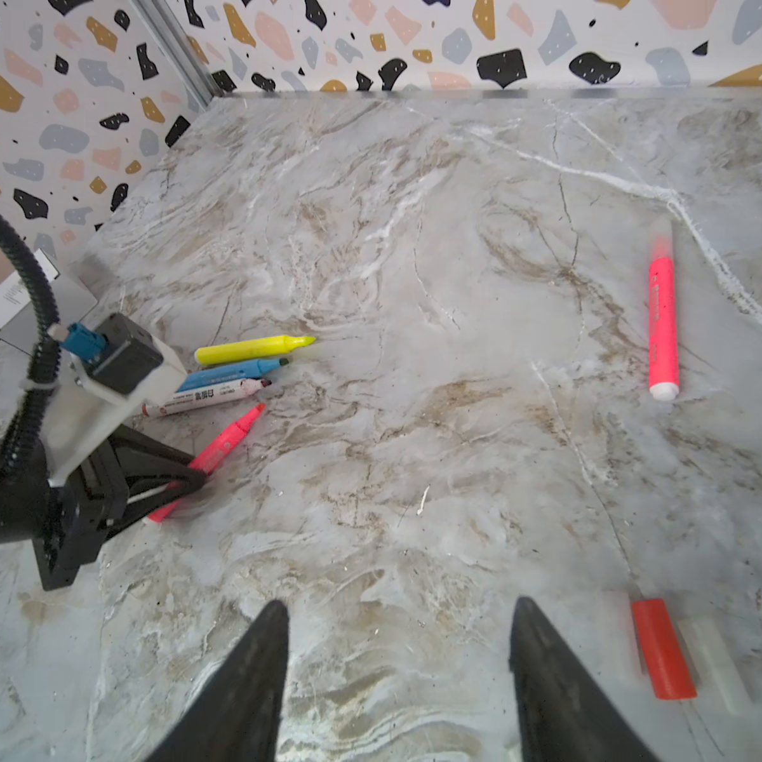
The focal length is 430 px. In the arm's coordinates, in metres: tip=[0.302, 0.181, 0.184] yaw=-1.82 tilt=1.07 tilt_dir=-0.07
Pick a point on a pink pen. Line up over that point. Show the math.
Pink pen: at (665, 347)
Spot straight below the gripper: (498, 657)
Error right in the image ~ 0.122 m
Error up in the image ~ 0.152 m
Image right, in the arm's axes = (cos(yaw), sin(yaw)) = (cos(-1.82), sin(-1.82)) = (-0.247, -0.969)
Image up, in the arm's axes = (-sin(yaw), cos(yaw)) = (0.969, -0.247)
Move = error right * image right + error up * image up = 0.122 * (-0.247, -0.969) + 0.152 * (0.969, -0.247) = (0.117, -0.156) m
New position = tip + move = (0.302, 0.181) + (0.117, -0.156) = (0.419, 0.025) m
Length of the move = sqrt(0.117**2 + (-0.156)**2) = 0.195 m
Lined up already (within 0.02 m)? 0.195 >= 0.02, so no
